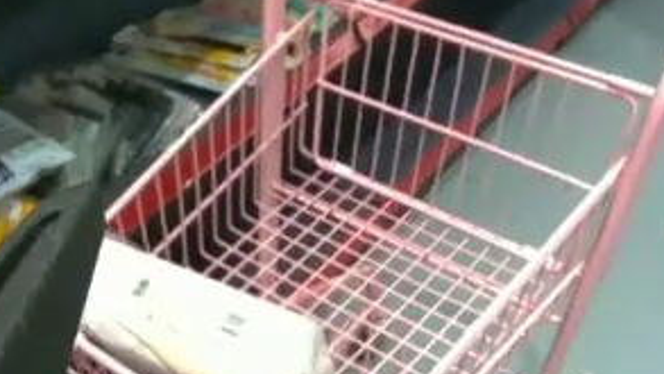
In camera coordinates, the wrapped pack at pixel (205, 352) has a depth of 51 centimetres.
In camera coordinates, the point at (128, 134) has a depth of 101 centimetres.
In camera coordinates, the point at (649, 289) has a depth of 135 centimetres.
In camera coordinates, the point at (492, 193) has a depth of 160 centimetres.
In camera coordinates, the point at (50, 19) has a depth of 107 centimetres.
